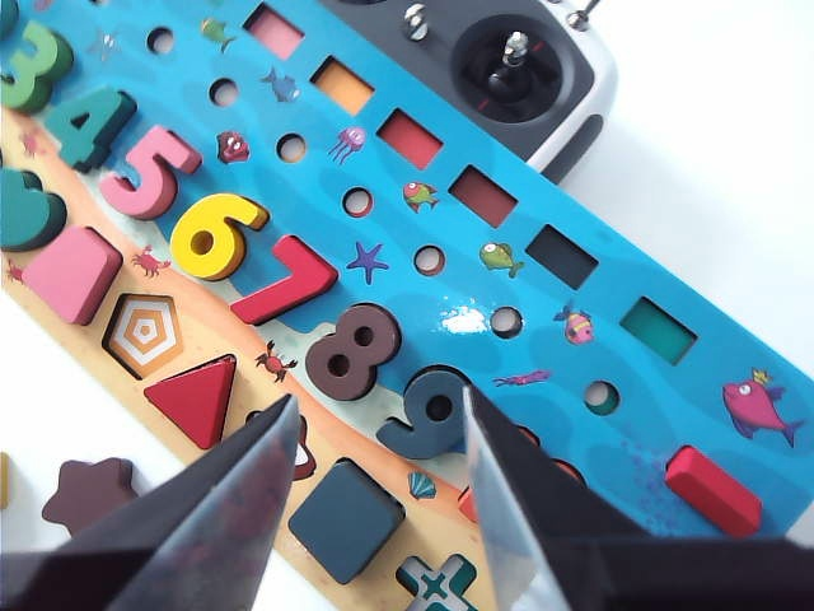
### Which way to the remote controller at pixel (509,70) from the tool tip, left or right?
Should be right.

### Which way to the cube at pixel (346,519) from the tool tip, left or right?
Should be left.

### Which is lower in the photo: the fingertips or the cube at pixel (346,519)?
The cube at pixel (346,519) is lower in the photo.

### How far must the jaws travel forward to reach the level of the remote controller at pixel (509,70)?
About 16.2 cm along the axis.

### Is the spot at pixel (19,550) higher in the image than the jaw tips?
No.

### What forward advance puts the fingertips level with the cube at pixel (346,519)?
5.1 cm along the approach axis.

